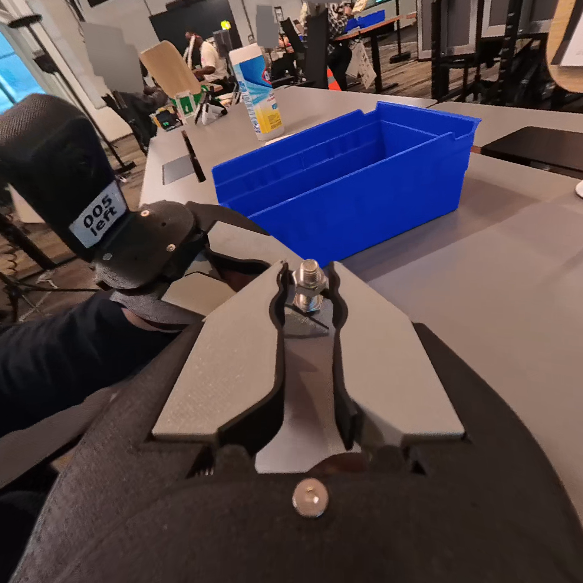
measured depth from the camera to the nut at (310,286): 14.8 cm
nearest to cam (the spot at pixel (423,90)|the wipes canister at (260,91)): The wipes canister at (260,91)
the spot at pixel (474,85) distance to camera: 247.5 cm
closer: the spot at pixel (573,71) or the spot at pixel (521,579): The spot at pixel (521,579)
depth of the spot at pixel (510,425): 6.2 cm
